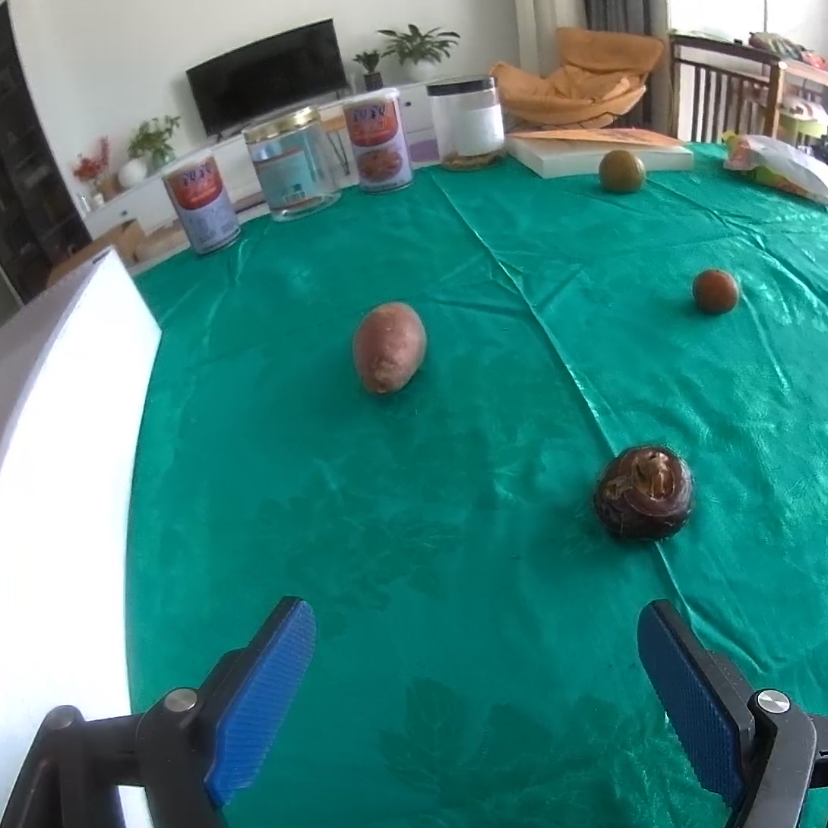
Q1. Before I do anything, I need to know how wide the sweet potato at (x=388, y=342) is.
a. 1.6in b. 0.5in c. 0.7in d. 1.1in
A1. a

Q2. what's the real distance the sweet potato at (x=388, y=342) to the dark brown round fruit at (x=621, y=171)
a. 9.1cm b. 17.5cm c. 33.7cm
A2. c

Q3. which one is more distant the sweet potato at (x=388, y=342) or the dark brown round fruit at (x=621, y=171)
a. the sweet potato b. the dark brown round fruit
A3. b

